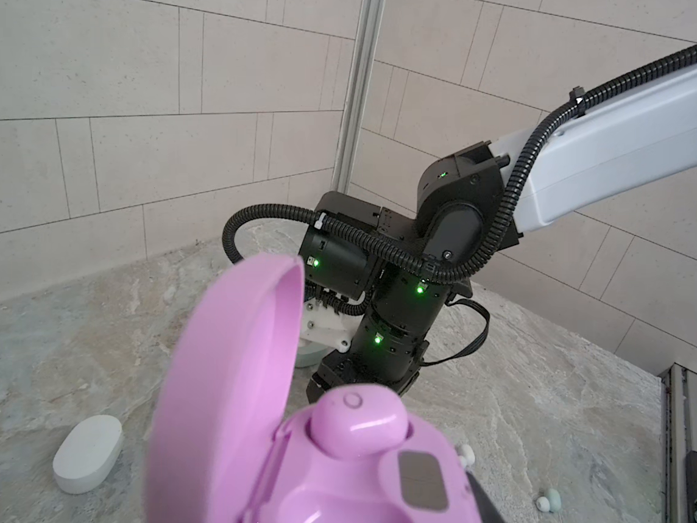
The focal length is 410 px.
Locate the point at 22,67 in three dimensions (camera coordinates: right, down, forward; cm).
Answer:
(-35.1, -19.7, 45.5)

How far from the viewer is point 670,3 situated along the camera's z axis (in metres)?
0.543

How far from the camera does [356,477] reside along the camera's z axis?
75 mm

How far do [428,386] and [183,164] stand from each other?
19.03 inches

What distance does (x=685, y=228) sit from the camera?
1.985 ft

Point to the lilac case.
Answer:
(355, 505)

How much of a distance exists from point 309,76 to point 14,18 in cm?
44.7

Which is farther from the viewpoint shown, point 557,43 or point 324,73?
point 324,73

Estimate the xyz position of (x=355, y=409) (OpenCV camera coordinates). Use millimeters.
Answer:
(2, 28, 84)

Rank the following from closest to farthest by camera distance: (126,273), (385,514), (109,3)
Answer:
(385,514)
(109,3)
(126,273)

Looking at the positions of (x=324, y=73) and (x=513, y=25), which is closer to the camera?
(x=513, y=25)

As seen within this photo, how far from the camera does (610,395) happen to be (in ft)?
1.874

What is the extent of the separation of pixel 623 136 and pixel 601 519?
0.364 meters

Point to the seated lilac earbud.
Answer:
[357,425]

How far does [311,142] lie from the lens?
2.826ft

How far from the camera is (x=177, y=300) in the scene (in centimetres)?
55.9

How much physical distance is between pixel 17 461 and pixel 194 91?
0.475m

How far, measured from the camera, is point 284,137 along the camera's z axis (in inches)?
31.30

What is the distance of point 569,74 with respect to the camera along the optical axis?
2.106 feet
